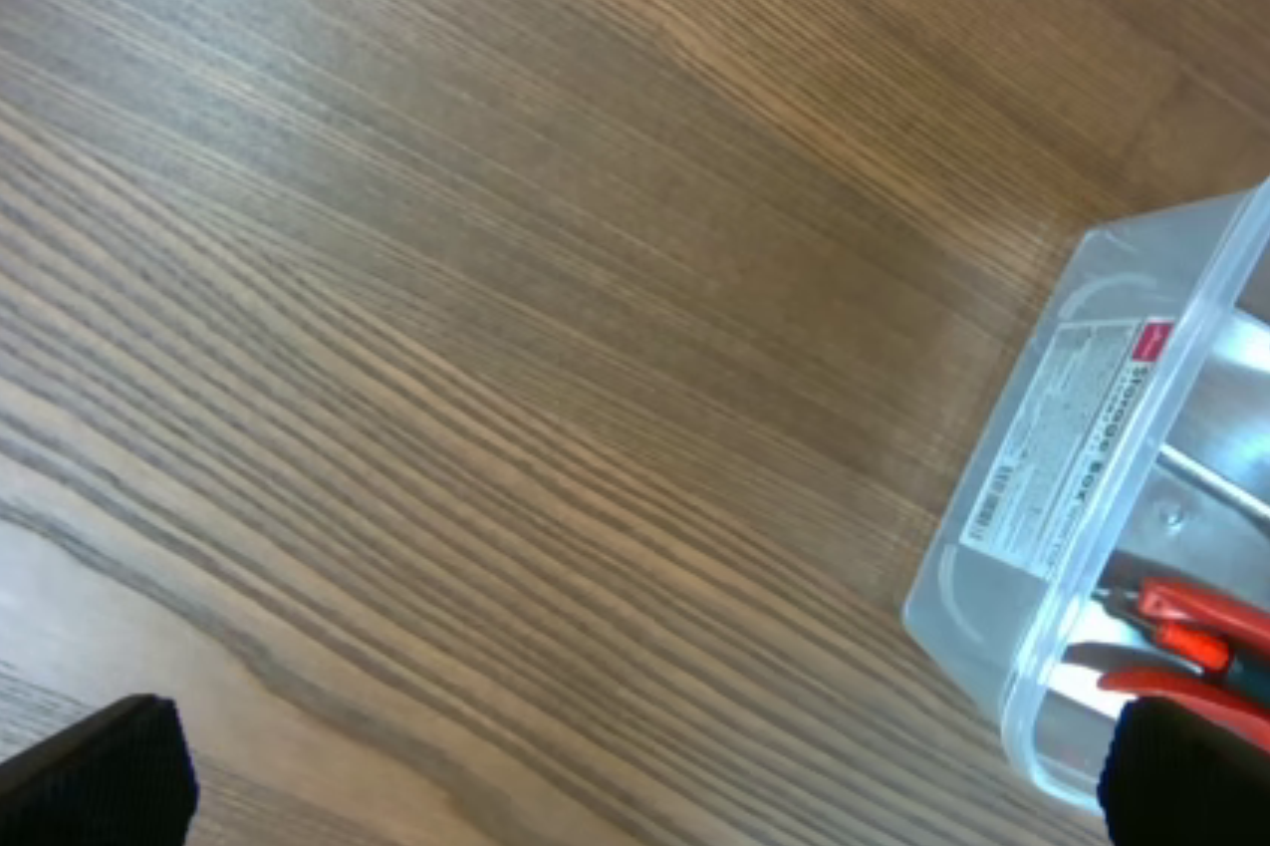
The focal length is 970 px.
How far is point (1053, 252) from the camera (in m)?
0.343
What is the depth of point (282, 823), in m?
0.317
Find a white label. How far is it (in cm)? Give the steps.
Position in the image: (1104, 354)
Endpoints: (1002, 559), (1118, 320)
Size in the image = √((1118 - 1002)² + (559 - 320)²) = 266 px
Real size ≈ 7.9 cm
Distance = focal length × real size / size in the image = 970 × 7.9 / 266 = 28.8 cm
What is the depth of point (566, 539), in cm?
32.3
